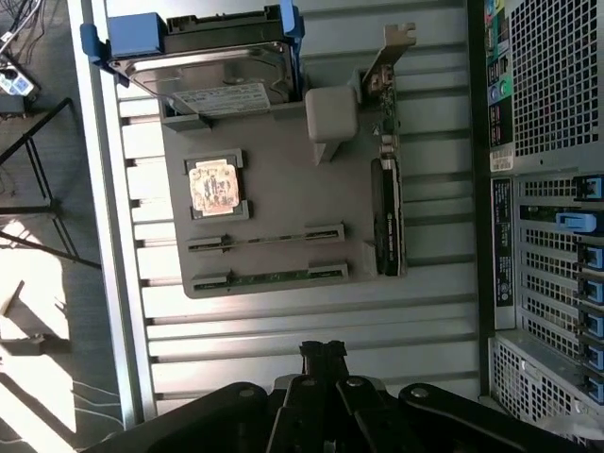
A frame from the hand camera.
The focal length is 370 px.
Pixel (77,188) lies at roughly 120.5 cm from the camera.
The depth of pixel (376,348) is 37.1 cm.
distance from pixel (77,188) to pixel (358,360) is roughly 117.8 cm
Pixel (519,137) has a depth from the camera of 28.6 cm.
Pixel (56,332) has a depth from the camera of 126.3 cm.
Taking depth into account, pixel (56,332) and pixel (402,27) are 145.5 cm apart.
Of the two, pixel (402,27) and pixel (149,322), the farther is pixel (149,322).
